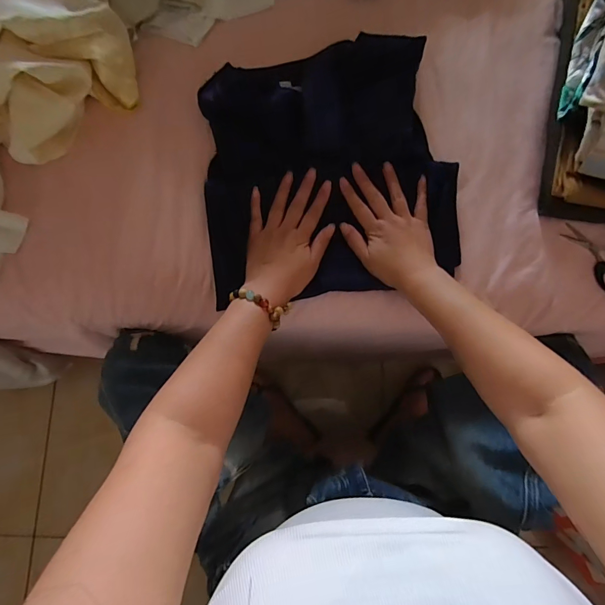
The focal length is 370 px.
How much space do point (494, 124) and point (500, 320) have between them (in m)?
0.270

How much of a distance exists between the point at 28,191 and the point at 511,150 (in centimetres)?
57.8

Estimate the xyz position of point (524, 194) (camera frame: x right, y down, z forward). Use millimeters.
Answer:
(275, -134, 460)

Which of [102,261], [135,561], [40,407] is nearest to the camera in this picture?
[135,561]

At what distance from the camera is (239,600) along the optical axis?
207 millimetres

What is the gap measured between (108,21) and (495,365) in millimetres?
529

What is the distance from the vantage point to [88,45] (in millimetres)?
388

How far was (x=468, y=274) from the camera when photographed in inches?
18.37

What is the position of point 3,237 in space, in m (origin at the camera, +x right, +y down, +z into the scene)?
(-0.338, -0.074, 0.420)

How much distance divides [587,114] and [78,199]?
0.581 metres

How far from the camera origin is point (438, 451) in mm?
486

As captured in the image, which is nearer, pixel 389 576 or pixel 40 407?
pixel 389 576

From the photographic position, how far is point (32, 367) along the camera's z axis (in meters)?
0.610

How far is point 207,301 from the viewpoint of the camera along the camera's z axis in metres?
0.469

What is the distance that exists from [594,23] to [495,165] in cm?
18.0

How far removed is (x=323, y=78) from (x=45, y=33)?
0.287m

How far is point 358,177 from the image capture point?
1.507ft

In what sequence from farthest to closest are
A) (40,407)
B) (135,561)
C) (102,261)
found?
(40,407)
(102,261)
(135,561)

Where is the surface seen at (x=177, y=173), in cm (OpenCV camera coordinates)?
(-15.3, -15.7, 45.4)

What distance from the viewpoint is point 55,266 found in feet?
1.435

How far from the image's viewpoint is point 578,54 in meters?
0.438

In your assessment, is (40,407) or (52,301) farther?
(40,407)

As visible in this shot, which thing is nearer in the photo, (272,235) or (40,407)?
(272,235)
